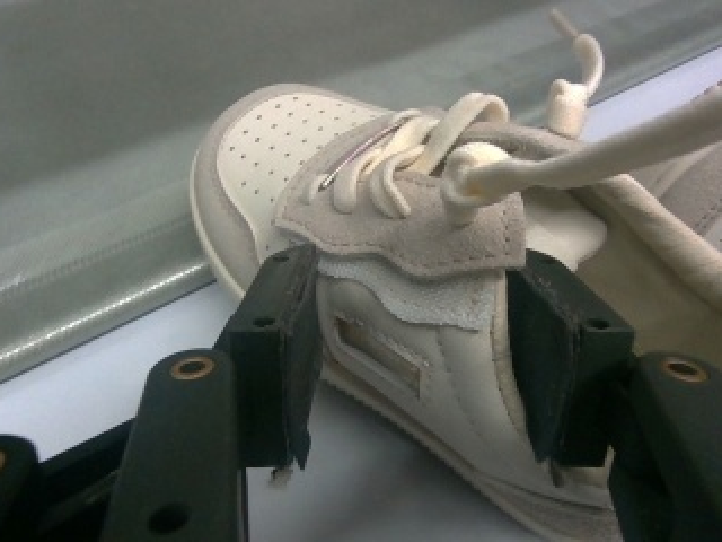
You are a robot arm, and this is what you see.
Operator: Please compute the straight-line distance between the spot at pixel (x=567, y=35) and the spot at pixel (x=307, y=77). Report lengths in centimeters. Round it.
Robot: 12 cm
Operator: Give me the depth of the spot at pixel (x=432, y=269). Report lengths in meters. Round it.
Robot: 0.09 m
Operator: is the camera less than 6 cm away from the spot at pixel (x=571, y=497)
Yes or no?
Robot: No
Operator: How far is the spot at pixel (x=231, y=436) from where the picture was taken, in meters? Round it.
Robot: 0.06 m
